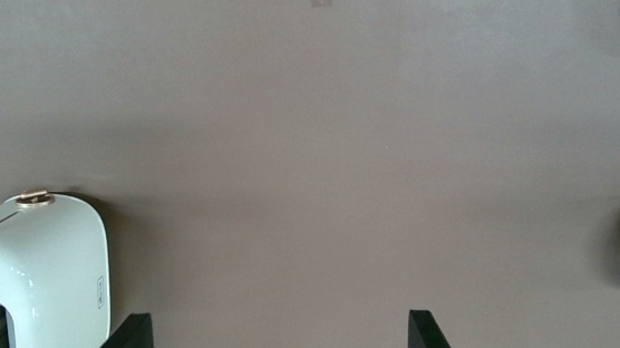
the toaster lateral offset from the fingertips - left by 0.26 meters
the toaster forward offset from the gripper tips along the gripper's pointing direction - 0.23 meters
